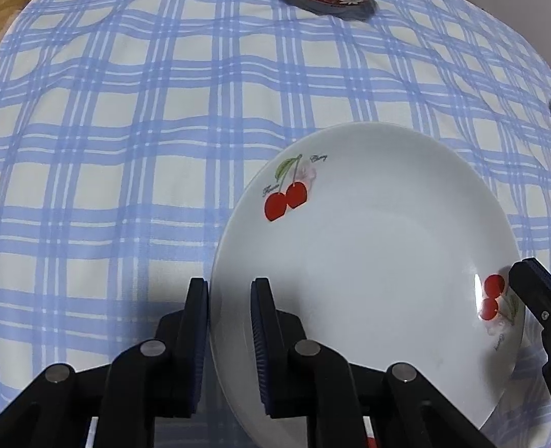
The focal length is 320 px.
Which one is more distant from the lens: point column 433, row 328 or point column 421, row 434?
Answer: Point column 433, row 328
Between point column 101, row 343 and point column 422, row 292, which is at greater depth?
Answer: Point column 422, row 292
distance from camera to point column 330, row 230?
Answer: 16.5 centimeters
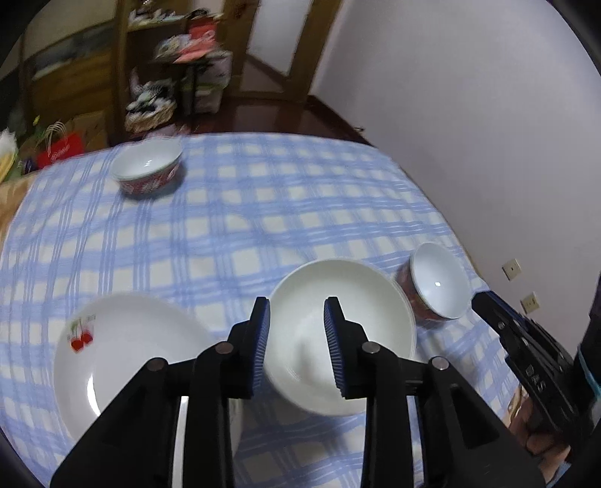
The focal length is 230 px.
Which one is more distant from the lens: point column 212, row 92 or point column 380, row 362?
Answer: Point column 212, row 92
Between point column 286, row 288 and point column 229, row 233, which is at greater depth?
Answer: Point column 229, row 233
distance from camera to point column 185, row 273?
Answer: 22.5 centimeters
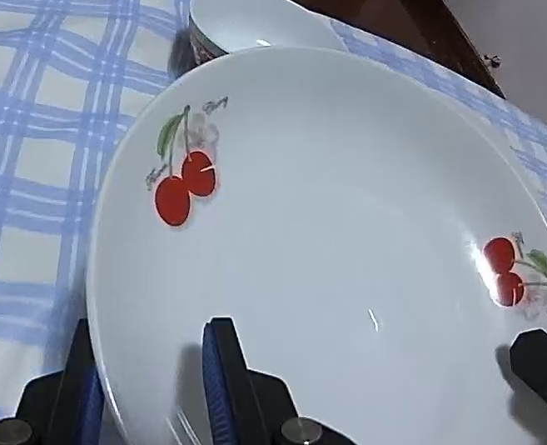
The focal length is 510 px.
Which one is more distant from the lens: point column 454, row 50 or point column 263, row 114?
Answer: Point column 454, row 50
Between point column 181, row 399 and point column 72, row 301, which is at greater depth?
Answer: Point column 72, row 301
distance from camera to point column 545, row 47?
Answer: 142.1 centimeters
